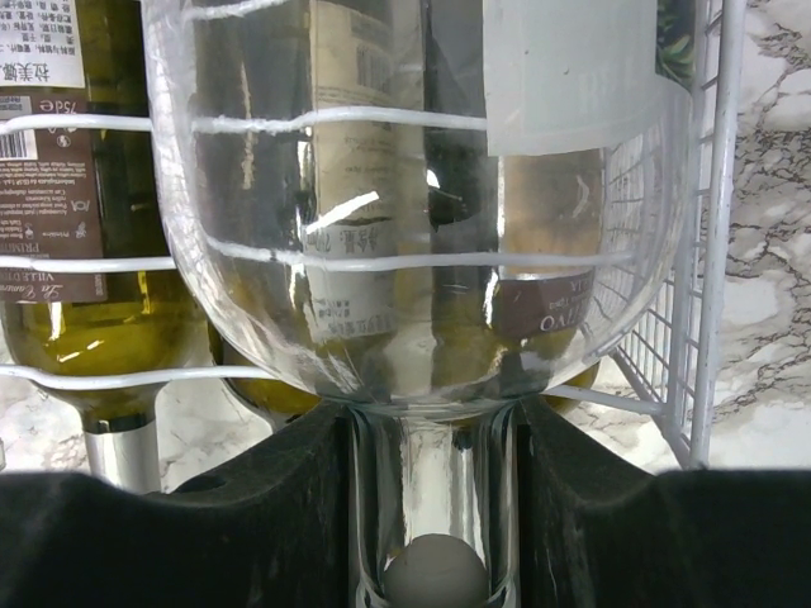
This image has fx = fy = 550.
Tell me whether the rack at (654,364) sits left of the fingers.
No.

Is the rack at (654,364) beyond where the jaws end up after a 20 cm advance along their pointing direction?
No.

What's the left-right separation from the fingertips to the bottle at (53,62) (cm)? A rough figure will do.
Close to 14 cm left.

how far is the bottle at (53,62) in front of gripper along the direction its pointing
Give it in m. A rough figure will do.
0.11 m or so.

